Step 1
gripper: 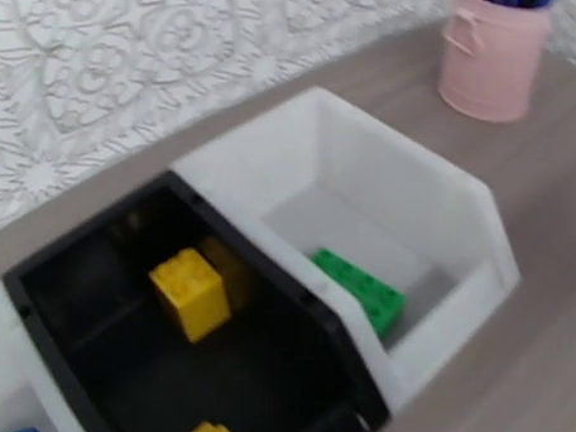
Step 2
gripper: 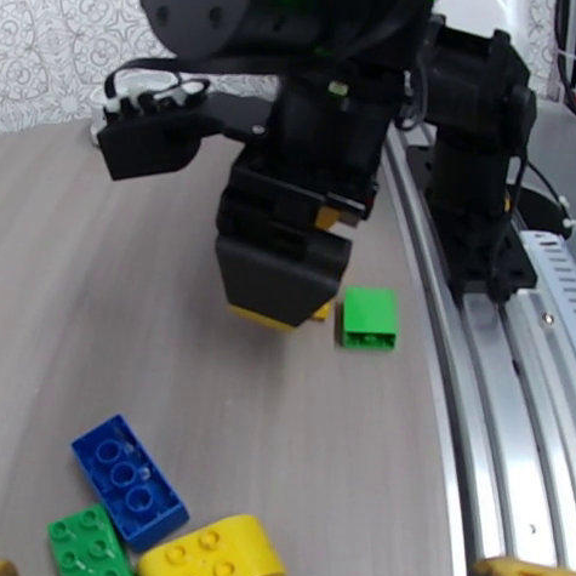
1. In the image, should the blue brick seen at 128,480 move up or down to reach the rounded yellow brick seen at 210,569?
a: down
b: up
a
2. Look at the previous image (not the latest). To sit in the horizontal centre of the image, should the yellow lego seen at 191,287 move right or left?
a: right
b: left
a
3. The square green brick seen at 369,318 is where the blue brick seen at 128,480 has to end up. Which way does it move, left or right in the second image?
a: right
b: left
a
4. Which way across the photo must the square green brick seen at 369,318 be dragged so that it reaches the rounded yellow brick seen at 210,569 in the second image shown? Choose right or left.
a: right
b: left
b
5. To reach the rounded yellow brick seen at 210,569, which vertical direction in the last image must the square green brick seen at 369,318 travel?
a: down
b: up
a
